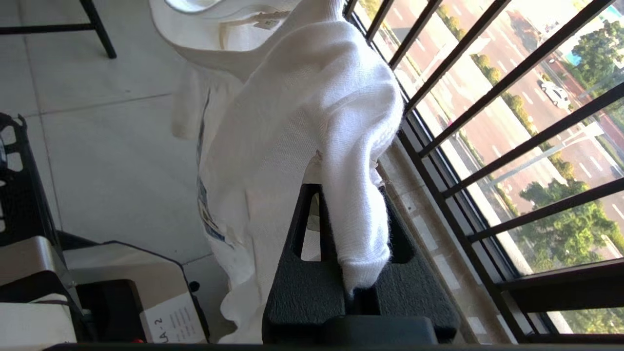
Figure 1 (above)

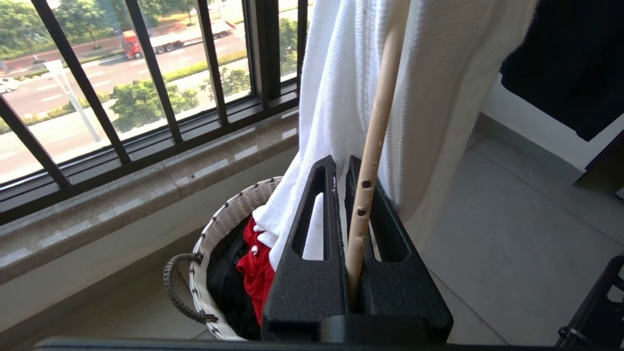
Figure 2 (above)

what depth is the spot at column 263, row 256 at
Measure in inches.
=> 24.7 inches
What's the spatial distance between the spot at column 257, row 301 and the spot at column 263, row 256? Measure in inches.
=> 3.4 inches
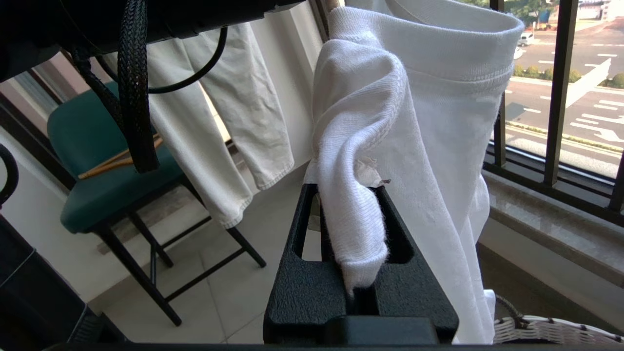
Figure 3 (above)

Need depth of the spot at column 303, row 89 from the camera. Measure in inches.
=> 60.6 inches
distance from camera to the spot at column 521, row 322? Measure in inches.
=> 23.8 inches
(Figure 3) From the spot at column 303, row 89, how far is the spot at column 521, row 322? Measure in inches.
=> 49.4 inches
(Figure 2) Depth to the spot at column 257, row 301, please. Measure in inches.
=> 23.8 inches
